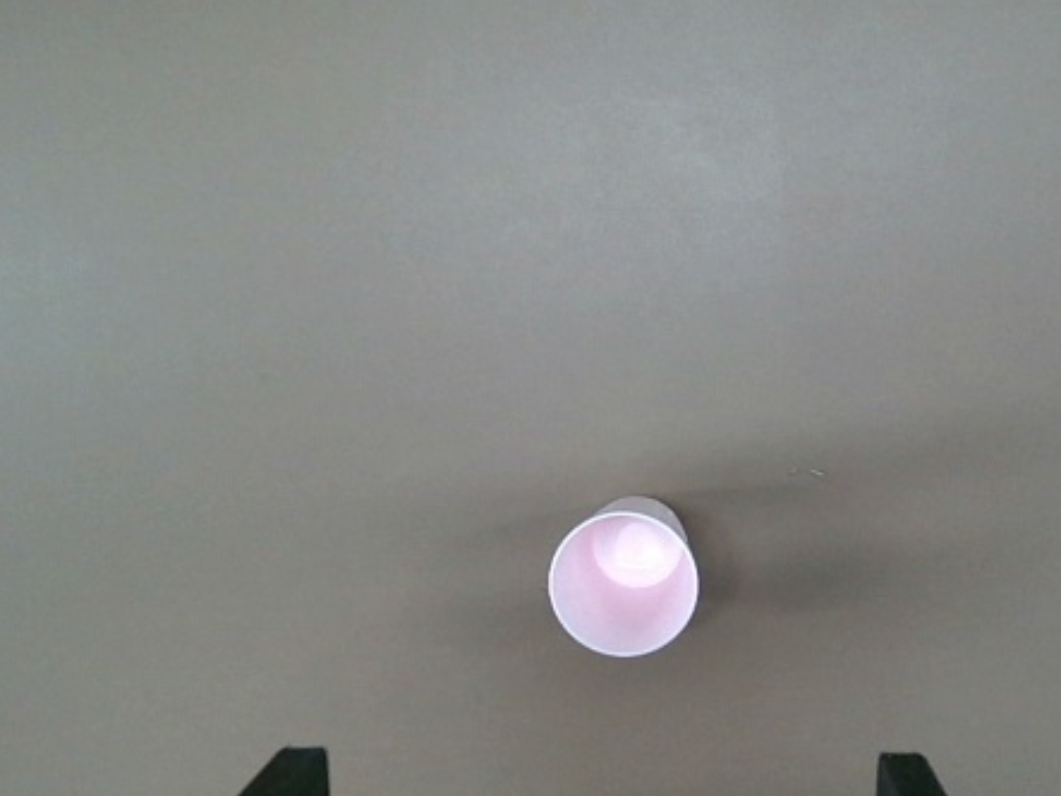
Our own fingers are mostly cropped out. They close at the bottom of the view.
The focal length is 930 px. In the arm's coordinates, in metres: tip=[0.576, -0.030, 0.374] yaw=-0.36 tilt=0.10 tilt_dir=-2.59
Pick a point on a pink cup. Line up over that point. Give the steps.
Pink cup: at (623, 586)
Where the gripper would land: (689, 420)
Gap right in the image: about -0.039 m
Gap up in the image: about -0.097 m
Image right, in the arm's axes = (cos(yaw), sin(yaw)) = (cos(-0.36), sin(-0.36)) = (0.936, -0.352)
Image up, in the arm's axes = (-sin(yaw), cos(yaw)) = (0.352, 0.936)
Move = gap right * image right + gap up * image up = -0.039 * (0.936, -0.352) + (-0.097) * (0.352, 0.936) = (-0.071, -0.077) m
Goal = tip + move = (0.576, -0.030) + (-0.071, -0.077) = (0.505, -0.107) m
Length of the move = sqrt((-0.071)^2 + (-0.077)^2) = 0.105 m
Lined up to begin with (within 0.02 m)? 0.105 >= 0.02, so no
